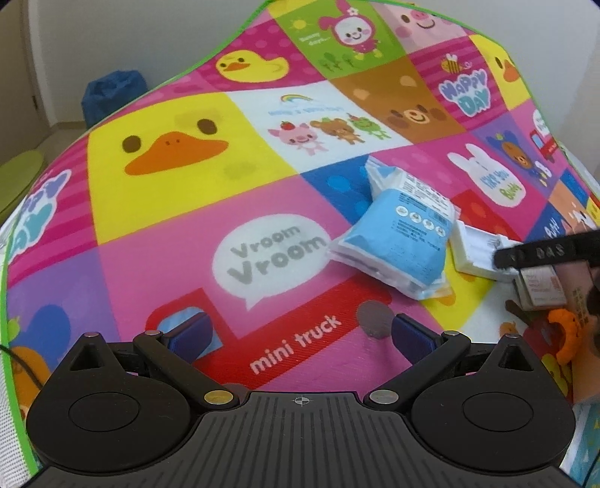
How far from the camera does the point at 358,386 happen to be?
0.15 meters

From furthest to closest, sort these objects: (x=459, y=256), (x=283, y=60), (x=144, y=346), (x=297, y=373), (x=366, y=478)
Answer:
(x=283, y=60) → (x=459, y=256) → (x=297, y=373) → (x=144, y=346) → (x=366, y=478)

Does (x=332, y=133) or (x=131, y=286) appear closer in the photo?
(x=131, y=286)

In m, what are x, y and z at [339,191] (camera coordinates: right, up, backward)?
(0.036, 0.052, -0.260)

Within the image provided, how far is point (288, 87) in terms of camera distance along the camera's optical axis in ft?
1.31

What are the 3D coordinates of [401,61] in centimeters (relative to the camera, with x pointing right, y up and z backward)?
(19.9, 36.8, -44.3)

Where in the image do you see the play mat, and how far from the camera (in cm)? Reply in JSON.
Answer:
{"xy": [188, 263], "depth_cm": 18.9}

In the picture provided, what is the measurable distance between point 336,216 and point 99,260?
0.20 m

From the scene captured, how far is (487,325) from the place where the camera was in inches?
7.37

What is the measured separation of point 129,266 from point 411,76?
0.56 m

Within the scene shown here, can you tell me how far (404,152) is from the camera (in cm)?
33.2

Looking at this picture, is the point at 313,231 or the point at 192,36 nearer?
the point at 313,231

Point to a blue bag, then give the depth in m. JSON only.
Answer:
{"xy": [113, 94], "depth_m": 0.872}

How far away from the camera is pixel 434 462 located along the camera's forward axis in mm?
38

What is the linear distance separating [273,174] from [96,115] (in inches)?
48.82

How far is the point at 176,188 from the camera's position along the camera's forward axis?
0.23 meters

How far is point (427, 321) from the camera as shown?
18.4 cm

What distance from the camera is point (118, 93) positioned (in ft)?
2.90

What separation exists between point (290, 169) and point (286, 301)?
0.478 feet
